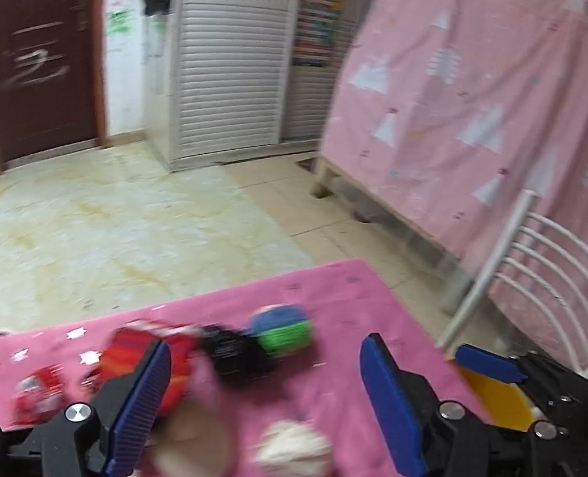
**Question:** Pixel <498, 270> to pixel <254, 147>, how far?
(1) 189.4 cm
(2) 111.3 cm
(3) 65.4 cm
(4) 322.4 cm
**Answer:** 1

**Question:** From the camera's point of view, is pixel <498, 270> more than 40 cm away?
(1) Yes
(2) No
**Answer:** 1

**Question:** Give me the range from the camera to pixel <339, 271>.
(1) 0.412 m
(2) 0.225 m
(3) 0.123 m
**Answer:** 1

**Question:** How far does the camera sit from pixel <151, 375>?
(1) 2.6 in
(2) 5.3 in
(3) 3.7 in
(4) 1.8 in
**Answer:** 3

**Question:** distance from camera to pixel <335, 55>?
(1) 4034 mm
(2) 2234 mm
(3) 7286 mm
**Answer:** 2

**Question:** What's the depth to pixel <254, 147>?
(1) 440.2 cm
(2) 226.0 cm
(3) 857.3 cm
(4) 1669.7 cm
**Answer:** 2

